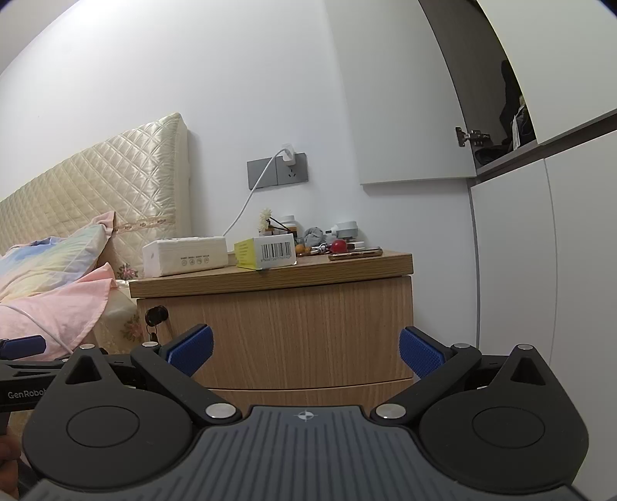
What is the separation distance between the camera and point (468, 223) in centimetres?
73.7

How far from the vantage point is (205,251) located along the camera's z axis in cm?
46.9

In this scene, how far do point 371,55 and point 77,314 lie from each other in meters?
0.979

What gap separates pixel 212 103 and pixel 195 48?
0.932ft

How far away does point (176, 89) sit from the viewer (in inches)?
31.52

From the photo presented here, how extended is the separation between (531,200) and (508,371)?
0.561 meters

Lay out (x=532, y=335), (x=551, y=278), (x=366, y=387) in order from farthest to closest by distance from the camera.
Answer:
(x=532, y=335), (x=551, y=278), (x=366, y=387)

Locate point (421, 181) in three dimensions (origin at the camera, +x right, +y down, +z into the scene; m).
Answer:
(0.326, -0.215, 0.746)

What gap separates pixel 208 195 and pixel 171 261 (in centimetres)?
44.4

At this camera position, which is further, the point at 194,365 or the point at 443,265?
the point at 443,265

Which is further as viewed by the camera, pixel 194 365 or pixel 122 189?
pixel 122 189

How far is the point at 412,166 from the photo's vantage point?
72.7 cm

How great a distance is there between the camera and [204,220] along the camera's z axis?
81.7cm

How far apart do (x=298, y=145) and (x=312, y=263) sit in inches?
21.12

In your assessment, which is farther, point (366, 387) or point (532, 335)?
point (532, 335)

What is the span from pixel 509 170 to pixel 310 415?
2.402ft

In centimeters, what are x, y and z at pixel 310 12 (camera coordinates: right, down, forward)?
(1.7, -85.9, 73.9)

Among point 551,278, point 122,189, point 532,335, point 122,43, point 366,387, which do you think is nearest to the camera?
point 366,387

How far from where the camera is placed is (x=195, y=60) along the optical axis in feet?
2.585

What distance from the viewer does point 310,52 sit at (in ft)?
2.469

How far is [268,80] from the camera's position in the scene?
77.2 centimetres

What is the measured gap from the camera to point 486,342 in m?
0.687

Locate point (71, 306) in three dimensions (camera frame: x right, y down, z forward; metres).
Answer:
(-0.384, 0.079, 0.354)
